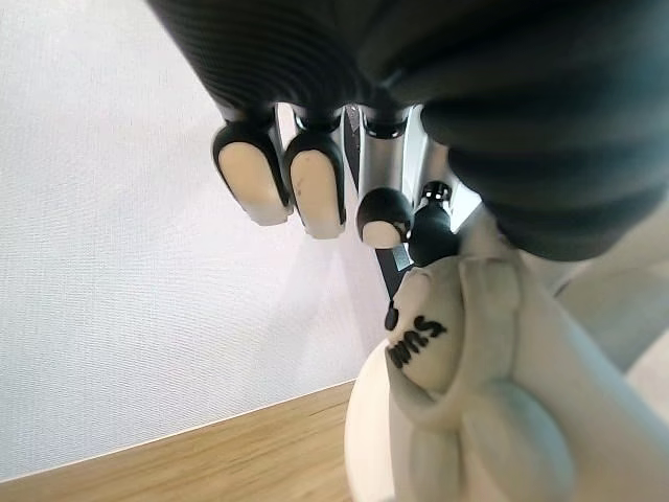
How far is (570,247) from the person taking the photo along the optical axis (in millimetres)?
66

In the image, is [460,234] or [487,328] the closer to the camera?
[487,328]

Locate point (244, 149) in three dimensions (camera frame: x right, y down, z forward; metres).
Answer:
(-0.027, -0.030, 0.085)

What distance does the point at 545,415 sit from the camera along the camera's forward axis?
0.209ft

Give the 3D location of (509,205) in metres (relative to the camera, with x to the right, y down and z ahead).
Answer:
(0.035, -0.011, 0.067)

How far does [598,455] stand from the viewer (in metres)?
0.059

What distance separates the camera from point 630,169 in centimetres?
5.4

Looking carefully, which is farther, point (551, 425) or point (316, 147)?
point (316, 147)

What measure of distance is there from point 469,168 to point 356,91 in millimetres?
29

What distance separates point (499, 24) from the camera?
1.69 inches

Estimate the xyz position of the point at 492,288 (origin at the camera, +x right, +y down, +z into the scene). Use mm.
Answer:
(35, 7, 75)

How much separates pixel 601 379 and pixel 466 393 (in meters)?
0.026

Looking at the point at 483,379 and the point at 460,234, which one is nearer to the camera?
the point at 483,379

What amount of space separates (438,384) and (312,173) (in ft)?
0.217

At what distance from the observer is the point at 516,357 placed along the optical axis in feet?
0.228

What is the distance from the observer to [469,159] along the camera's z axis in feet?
0.210

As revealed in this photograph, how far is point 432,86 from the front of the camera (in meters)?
0.055

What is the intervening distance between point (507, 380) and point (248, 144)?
0.085 metres

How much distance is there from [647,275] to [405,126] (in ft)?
0.251

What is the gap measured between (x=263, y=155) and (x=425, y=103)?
47 mm

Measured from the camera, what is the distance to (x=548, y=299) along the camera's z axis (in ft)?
0.227
